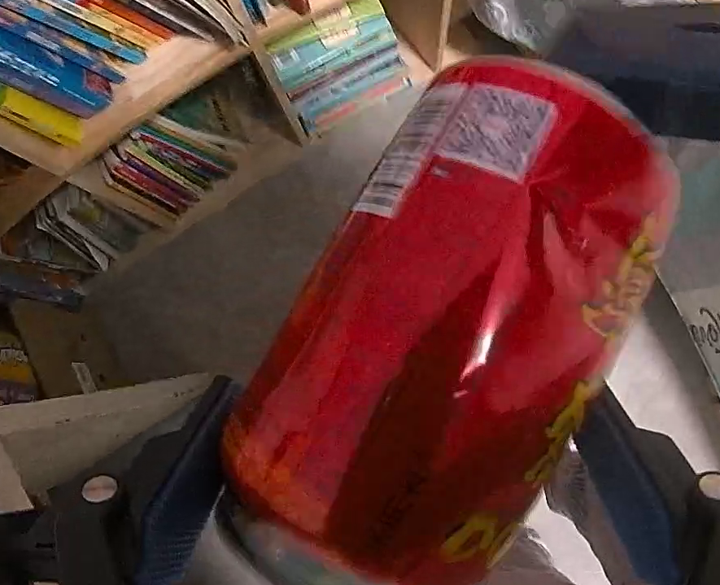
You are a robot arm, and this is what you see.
i need the depth for the spot at pixel [120, 426]
In centimetres, please. No need to be exact. 66 centimeters
Determine whether the spot at pixel [213, 168] is positioned at a distance of less than 200 centimeters from the camera. Yes
Between the spot at pixel [510, 46] and the spot at pixel [523, 186], which is further from where the shot was taken? The spot at pixel [510, 46]
Along the viewing direction, how far away is the spot at pixel [519, 403]? In centimetres, please. No need to be exact. 7 centimeters
I want to know how far the spot at pixel [510, 46] is from the spot at pixel [213, 168]. In centimetres, please. No need to be exact. 63 centimeters
Less than 120 centimeters between the lens and the spot at pixel [185, 320]? Yes
Compute the norm of the vector from the spot at pixel [523, 186] to the spot at pixel [519, 403]. In centimetres, please. No need to be exact. 3 centimeters
